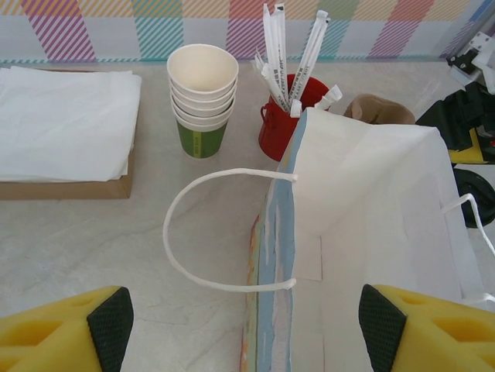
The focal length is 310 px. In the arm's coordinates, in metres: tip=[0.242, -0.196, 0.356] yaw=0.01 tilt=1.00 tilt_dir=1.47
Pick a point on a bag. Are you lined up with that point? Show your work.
Bag: pixel (361, 209)
Spot straight below the gripper: (199, 351)
Gap right in the image: about 0.168 m
Gap up in the image: about 0.137 m
Image right, in the arm's axes = (cos(yaw), sin(yaw)) = (cos(0.01), sin(0.01)) = (1.000, 0.010)
Image up, in the arm's axes = (-sin(yaw), cos(yaw)) = (-0.010, 1.000)
Move = gap right * image right + gap up * image up = 0.168 * (1.000, 0.010) + 0.137 * (-0.010, 1.000) = (0.167, 0.139) m
Goal = tip + move = (0.242, -0.196) + (0.167, 0.139) = (0.409, -0.057) m
Distance to move = sqrt(0.167^2 + 0.139^2) = 0.217 m
Lined up (within 0.02 m)? 0.217 >= 0.02, so no
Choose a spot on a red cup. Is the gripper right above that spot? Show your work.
Red cup: pixel (279, 125)
Spot straight below the gripper: (199, 351)
Gap right in the image: about 0.098 m
Gap up in the image: about 0.300 m
Image right, in the arm's axes = (cos(yaw), sin(yaw)) = (cos(0.01), sin(0.01)) = (1.000, 0.010)
Image up, in the arm's axes = (-sin(yaw), cos(yaw)) = (-0.010, 1.000)
Move = gap right * image right + gap up * image up = 0.098 * (1.000, 0.010) + 0.300 * (-0.010, 1.000) = (0.095, 0.301) m
Goal = tip + move = (0.242, -0.196) + (0.095, 0.301) = (0.337, 0.105) m
Distance to move = sqrt(0.095^2 + 0.301^2) = 0.316 m
Lined up (within 0.02 m)? 0.316 >= 0.02, so no
